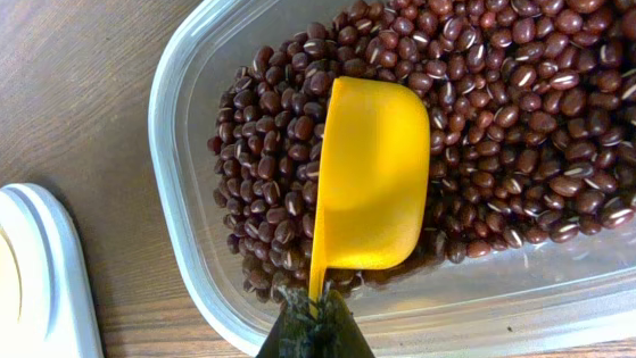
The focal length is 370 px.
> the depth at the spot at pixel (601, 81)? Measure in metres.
0.10
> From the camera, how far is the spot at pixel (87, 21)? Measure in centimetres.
29
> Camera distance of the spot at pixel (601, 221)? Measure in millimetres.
100
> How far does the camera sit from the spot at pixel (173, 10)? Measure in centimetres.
24
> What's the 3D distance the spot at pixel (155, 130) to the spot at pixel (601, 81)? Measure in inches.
5
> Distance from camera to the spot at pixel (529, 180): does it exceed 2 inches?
yes
